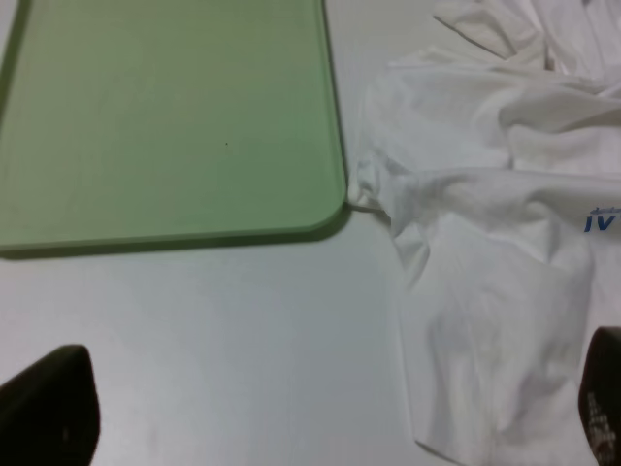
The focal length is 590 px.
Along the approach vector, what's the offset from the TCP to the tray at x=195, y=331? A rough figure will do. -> 9 in
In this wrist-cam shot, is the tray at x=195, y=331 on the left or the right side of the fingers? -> Left
